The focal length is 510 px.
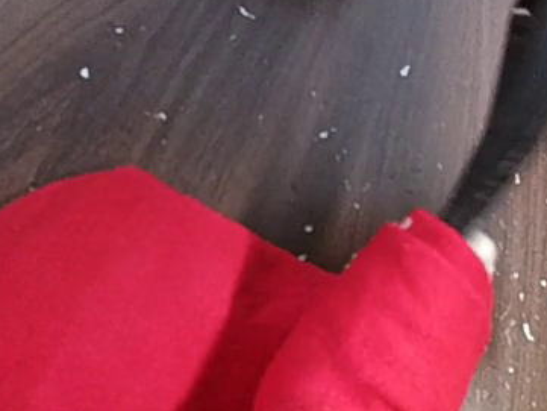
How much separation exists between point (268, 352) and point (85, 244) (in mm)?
44

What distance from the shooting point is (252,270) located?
11.6 cm

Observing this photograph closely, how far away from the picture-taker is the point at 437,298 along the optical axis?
8.8 centimetres

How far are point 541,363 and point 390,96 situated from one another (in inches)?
4.36

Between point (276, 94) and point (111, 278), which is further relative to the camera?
point (276, 94)

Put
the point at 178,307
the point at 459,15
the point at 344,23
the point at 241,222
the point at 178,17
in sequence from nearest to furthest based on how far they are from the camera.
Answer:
1. the point at 178,307
2. the point at 241,222
3. the point at 178,17
4. the point at 344,23
5. the point at 459,15

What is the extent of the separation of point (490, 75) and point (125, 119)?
0.580 ft

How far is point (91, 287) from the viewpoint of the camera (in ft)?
0.311

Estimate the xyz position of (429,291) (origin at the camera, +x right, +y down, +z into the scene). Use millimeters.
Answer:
(28, 16, 88)

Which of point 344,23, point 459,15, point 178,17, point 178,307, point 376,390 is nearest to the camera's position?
point 376,390

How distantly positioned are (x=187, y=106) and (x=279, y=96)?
0.032 metres

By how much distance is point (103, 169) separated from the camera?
0.404ft

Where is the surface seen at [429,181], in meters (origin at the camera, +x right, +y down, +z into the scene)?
(0.054, -0.008, 0.170)

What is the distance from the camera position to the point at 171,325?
0.326 feet

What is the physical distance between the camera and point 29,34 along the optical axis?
0.133 m

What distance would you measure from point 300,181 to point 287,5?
0.263ft

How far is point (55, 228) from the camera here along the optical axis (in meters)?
0.097

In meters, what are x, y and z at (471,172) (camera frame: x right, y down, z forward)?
(0.039, -0.007, 0.094)

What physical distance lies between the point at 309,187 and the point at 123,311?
2.76 inches

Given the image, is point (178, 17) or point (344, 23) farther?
point (344, 23)

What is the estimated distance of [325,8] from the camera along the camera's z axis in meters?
0.195

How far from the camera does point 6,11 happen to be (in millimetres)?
134

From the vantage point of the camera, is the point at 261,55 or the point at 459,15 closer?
the point at 261,55
